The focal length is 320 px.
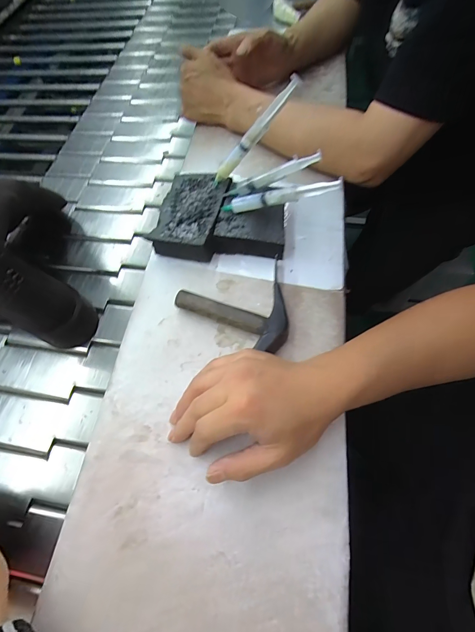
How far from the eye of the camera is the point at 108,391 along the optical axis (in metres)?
0.352

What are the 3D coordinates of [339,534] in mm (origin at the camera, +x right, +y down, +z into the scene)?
(88, 189, 278)

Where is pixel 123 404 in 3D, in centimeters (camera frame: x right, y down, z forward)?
(-12.0, 9.4, 33.8)

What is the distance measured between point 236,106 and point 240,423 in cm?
48.7

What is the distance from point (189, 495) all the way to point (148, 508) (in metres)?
0.039

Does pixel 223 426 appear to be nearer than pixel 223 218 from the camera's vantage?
Yes

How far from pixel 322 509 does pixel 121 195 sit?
56.1 centimetres

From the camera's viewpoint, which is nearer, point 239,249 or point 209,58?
point 239,249

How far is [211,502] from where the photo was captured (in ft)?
0.963

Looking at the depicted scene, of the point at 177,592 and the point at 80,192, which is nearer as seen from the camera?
the point at 177,592

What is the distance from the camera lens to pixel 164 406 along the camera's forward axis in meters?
0.332

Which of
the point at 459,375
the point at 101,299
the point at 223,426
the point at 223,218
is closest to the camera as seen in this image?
the point at 223,426

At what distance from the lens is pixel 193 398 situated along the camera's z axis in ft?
0.979

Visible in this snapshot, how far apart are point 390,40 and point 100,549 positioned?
719mm

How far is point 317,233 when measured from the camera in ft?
1.391

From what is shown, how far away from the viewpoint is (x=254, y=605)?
0.258m

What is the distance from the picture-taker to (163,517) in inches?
11.35

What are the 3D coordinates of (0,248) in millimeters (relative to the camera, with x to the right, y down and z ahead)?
(-232, -66, 314)

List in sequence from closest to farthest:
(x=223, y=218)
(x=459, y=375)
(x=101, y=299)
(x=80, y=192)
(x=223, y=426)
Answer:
(x=223, y=426)
(x=459, y=375)
(x=223, y=218)
(x=101, y=299)
(x=80, y=192)

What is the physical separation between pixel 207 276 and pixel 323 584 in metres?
0.324

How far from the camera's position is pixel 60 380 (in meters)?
0.417

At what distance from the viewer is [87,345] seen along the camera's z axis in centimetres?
43.7
